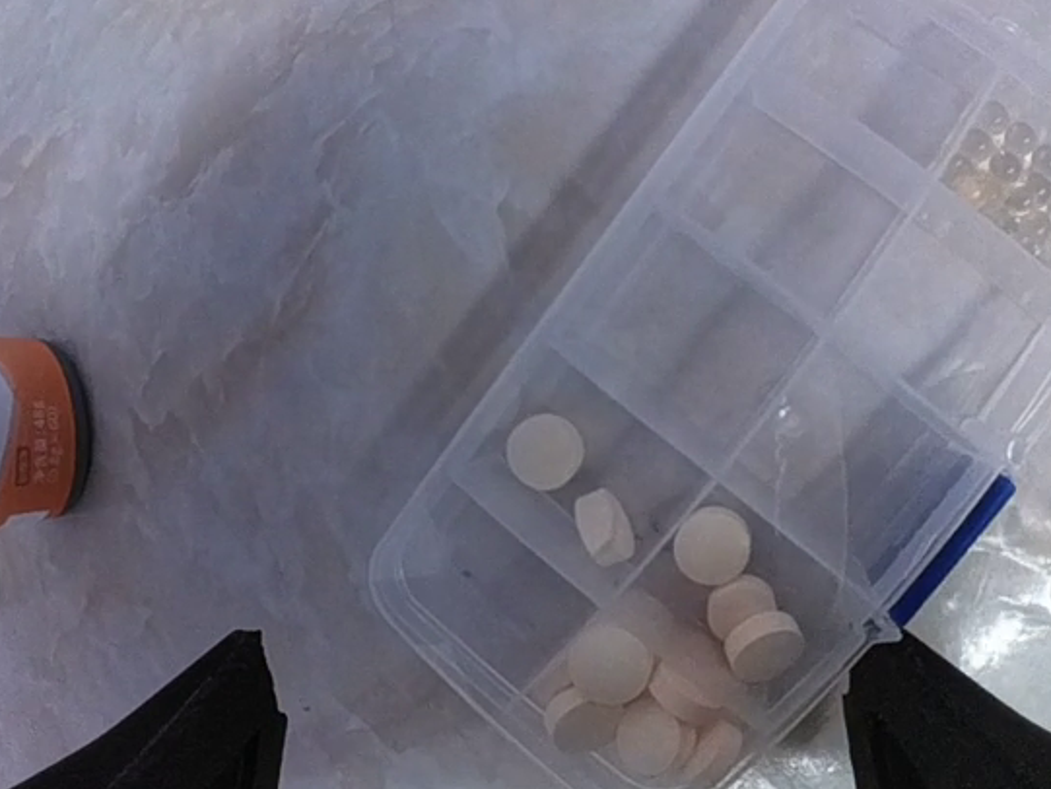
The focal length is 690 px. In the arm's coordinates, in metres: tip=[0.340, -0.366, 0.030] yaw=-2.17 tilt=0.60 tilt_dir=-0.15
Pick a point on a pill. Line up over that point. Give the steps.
Pill: pixel (711, 543)
Spot straight below the gripper: (593, 625)
Gap right in the picture ≈ 0.020 m
Gap up in the picture ≈ 0.016 m
Picture right, in the arm's axes = (cos(yaw), sin(yaw)) = (cos(-2.17), sin(-2.17)) = (-0.564, -0.826)
Picture up, in the arm's axes = (-sin(yaw), cos(yaw)) = (0.826, -0.564)
Move = gap right × picture right + gap up × picture up = 0.020 × (-0.564, -0.826) + 0.016 × (0.826, -0.564) = (0.002, -0.026) m
New position = tip + move = (0.340, -0.366) + (0.002, -0.026) = (0.342, -0.392) m
Length of the move = √(0.002² + (-0.026)²) = 0.026 m
Lined up to begin with (within 0.02 m)? 0.026 ≥ 0.02, so no
